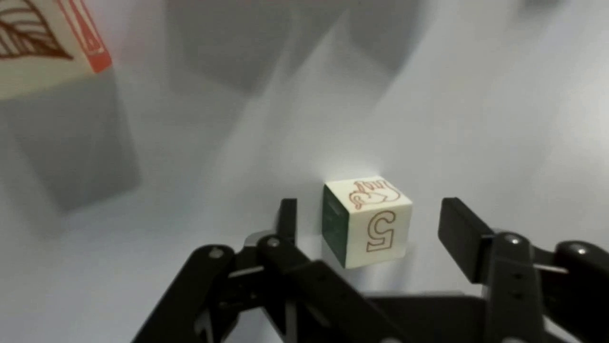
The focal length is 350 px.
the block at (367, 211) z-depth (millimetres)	144
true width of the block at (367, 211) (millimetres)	44
